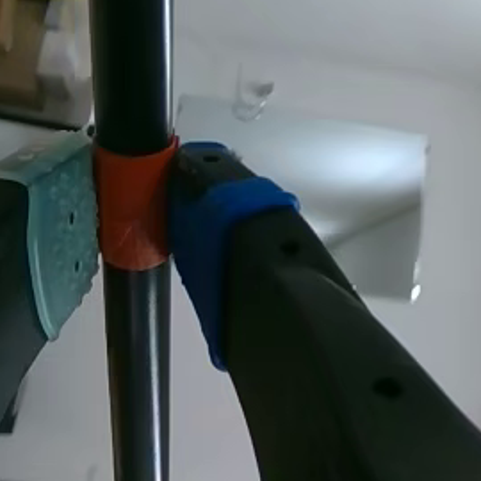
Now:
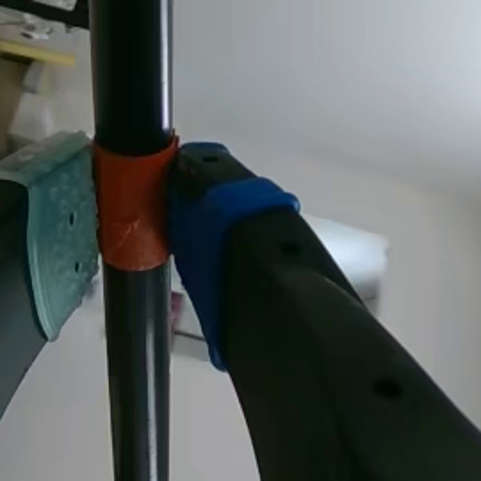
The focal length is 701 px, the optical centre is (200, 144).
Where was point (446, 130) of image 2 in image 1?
[475, 19]
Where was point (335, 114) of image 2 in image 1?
[360, 16]
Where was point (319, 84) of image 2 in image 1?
out of view
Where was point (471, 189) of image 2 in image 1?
out of view
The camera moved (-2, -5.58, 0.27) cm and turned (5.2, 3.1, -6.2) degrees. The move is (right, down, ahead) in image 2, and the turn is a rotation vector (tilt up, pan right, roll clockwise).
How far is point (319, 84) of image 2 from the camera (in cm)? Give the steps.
Same point in image 1: out of view, so can't triangulate
Depth by eye ≈ 207.2 cm
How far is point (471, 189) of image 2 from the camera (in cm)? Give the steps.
Same point in image 1: out of view, so can't triangulate
Depth by eye ≈ 242.9 cm
